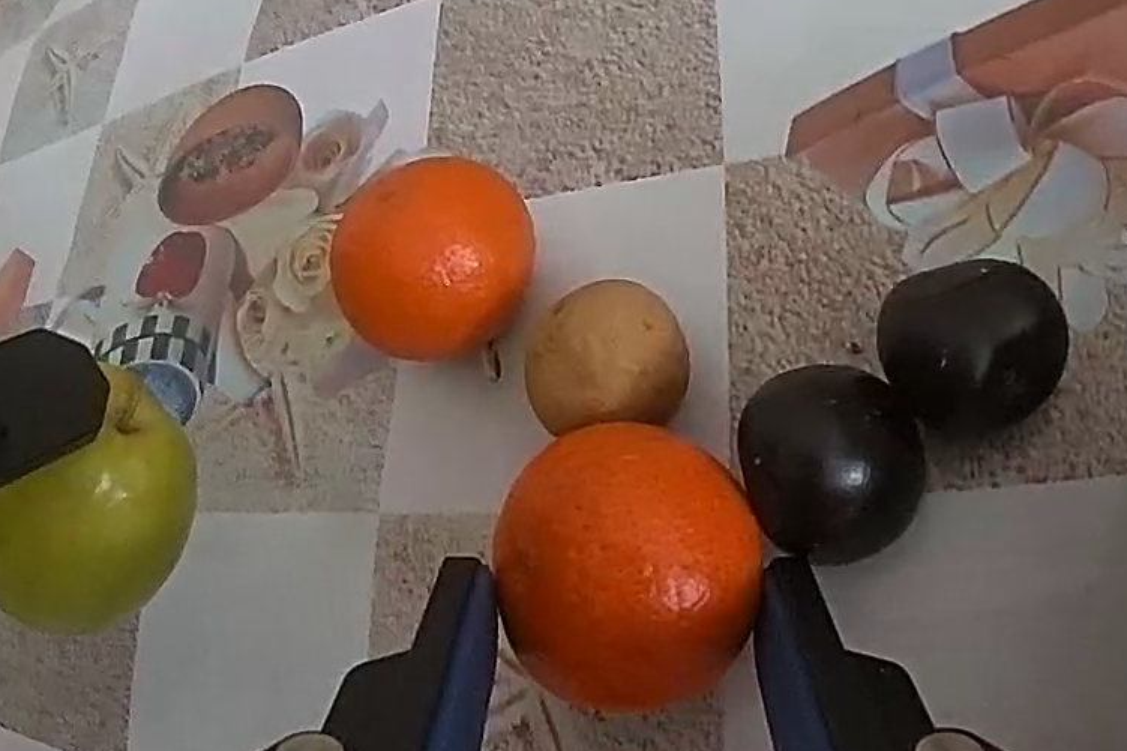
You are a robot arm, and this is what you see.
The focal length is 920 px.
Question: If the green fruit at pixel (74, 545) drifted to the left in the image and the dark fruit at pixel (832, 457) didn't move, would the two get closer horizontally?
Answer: no

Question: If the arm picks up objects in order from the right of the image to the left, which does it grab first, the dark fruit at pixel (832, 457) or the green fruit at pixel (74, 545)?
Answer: the dark fruit

